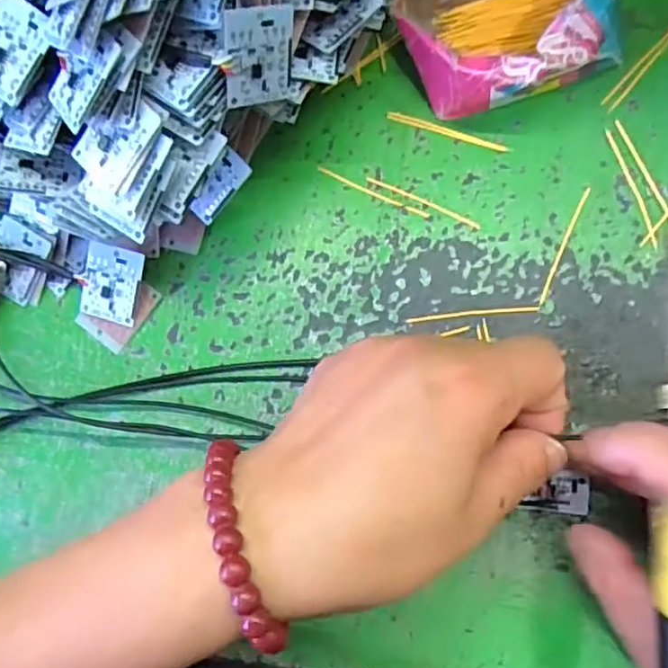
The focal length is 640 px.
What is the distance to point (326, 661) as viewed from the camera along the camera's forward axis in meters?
0.249

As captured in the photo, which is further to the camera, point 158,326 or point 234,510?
point 158,326

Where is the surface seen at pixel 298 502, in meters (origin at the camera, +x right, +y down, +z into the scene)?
(-0.010, 0.047, 0.178)

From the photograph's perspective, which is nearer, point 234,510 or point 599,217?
point 234,510

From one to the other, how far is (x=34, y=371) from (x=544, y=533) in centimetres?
22.3

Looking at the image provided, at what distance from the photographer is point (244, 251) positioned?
280 mm

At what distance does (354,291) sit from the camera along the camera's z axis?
0.893ft

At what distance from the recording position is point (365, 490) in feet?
0.569

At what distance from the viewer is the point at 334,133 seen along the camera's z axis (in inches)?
11.26

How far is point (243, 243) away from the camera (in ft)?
0.919

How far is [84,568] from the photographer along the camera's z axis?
19.4 cm

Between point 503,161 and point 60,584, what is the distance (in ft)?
0.753

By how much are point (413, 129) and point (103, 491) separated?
0.667ft

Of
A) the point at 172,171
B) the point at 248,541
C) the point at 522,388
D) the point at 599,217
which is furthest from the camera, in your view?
the point at 599,217

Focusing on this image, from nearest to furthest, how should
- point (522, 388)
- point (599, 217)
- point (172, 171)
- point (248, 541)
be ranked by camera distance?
point (248, 541) → point (522, 388) → point (172, 171) → point (599, 217)

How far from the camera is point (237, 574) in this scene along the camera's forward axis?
167 millimetres

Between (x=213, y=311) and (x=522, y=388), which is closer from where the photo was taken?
(x=522, y=388)

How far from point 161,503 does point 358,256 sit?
13.1 cm

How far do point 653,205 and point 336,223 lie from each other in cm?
13.0

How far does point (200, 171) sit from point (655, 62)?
7.79 inches

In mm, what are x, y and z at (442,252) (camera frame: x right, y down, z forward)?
(46, -34, 271)

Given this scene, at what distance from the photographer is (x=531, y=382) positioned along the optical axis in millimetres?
199

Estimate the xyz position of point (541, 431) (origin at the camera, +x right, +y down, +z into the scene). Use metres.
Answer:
(0.070, 0.033, 0.216)
